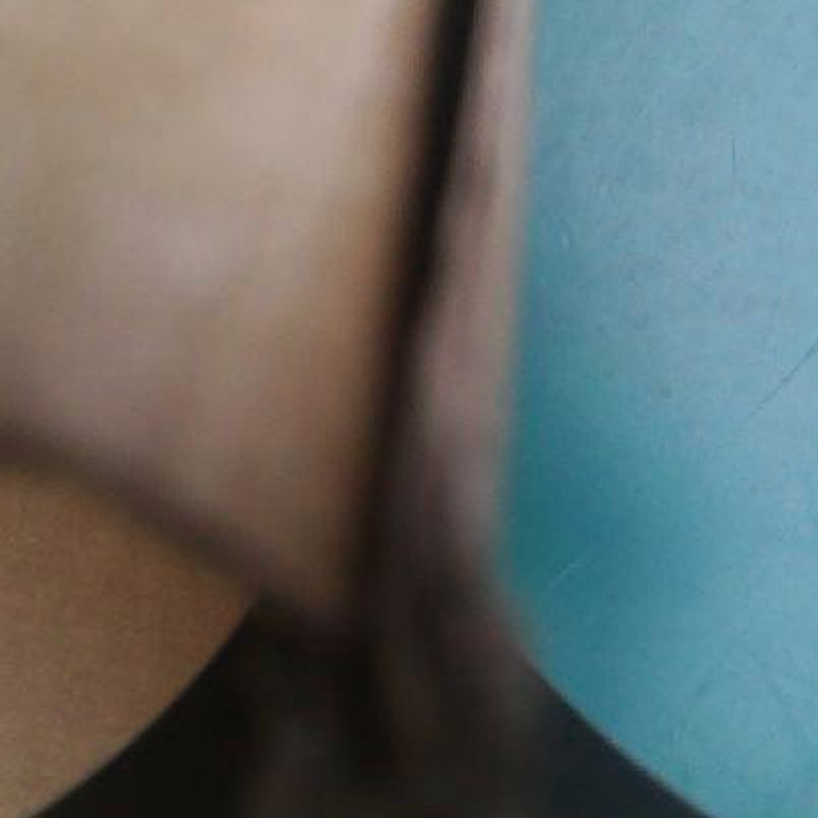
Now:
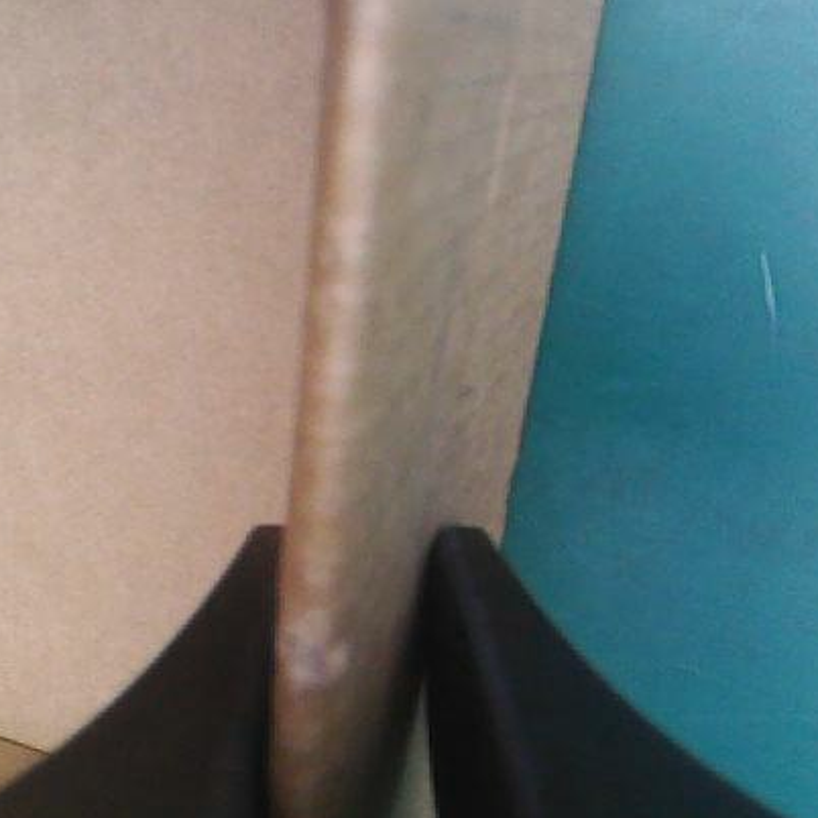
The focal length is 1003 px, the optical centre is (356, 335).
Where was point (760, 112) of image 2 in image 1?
[745, 39]
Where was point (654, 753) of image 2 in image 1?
on the gripper
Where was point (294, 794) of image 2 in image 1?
moved
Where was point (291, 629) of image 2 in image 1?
moved
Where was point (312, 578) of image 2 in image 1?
moved
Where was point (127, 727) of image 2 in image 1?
on the gripper
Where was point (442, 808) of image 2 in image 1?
on the gripper
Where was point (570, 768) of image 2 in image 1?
on the gripper
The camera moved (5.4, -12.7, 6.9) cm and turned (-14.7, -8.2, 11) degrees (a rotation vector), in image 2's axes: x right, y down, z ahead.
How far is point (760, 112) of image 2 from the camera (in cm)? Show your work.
Match in image 1: (745, 39)
Lens distortion: small
Corrected for the turn = (745, 39) rotated by (14.7, 8.2, -11) degrees = (882, -409)
Disparity in y = -409 − 112 = -521 px
Pixels from centre = -409 − 335 = -744 px
Depth = (focal length × move down − pixels from centre × move ahead) ÷ disparity = (1003 × (-12.7) − (-744) × 6.9) ÷ (-521) = (-12738.1 − (-5133.6)) ÷ (-521) = -7604.5 ÷ (-521) = 14.6 cm
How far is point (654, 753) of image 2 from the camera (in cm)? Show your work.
Match in image 1: it moves with the camera, so can't triangulate
Estimated depth ≈ 7.4 cm
